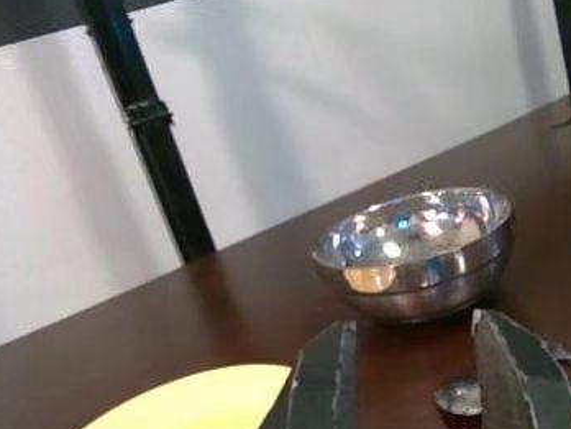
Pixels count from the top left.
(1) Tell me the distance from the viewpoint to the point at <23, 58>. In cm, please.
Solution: 98.1 centimeters
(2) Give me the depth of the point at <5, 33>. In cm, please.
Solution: 97.0 centimeters
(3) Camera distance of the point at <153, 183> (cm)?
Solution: 89.1 centimeters
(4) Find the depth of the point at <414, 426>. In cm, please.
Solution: 37.6 centimeters
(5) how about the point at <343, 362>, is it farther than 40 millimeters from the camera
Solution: yes
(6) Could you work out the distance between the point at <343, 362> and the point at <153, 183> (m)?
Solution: 0.819 meters
